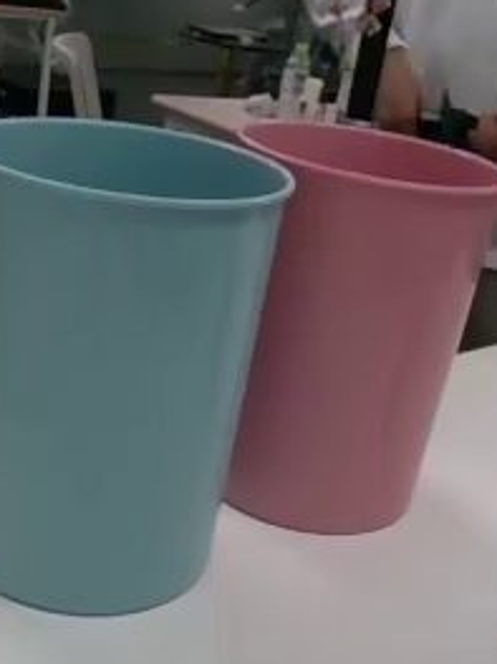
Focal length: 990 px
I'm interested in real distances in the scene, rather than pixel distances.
Going straight from the spot at pixel (29, 581) to the spot at pixel (155, 6) covers 5.12 metres.
From the viewpoint of this photo, the spot at pixel (278, 612) is 0.50 metres away.
The depth of the spot at pixel (155, 6) is 5.23 metres.
The camera depth at the spot at pixel (442, 162) is 0.61 metres.
